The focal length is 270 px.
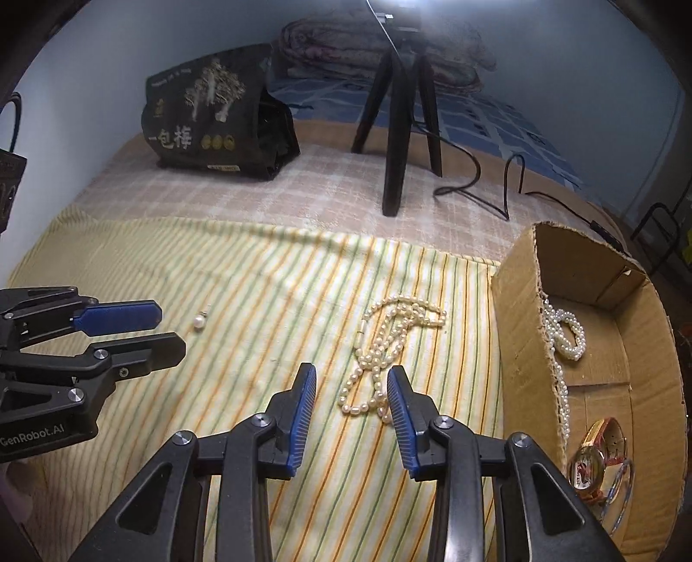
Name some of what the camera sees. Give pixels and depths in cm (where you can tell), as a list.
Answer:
- black tripod [399, 113]: 18.1 cm
- white pearl strand [562, 333]
- cardboard box [518, 329]: 11.9 cm
- cream pearl necklace [384, 355]
- trailing cable [471, 182]
- watch [598, 458]

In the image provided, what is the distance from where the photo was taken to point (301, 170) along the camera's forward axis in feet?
0.855

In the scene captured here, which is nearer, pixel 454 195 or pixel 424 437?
pixel 424 437

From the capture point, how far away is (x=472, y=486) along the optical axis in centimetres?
4.8

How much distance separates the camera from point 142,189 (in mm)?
248

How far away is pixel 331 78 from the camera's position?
2.293 feet

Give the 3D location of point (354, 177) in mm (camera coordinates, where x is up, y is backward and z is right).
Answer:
(127, -255, 6)

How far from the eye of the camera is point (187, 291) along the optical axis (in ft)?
0.544

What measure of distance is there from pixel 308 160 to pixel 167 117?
0.203 metres

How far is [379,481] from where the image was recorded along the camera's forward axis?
109 mm

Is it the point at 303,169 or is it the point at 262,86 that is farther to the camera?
the point at 303,169

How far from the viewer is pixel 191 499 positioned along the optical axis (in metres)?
0.046

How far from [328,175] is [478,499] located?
11.03 inches

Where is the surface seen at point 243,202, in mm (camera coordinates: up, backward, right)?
(93, -226, -99)

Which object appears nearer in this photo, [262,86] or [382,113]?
[262,86]

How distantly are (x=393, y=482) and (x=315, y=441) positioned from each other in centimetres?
4.5

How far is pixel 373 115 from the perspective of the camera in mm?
240

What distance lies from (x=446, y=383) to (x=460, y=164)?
289 mm
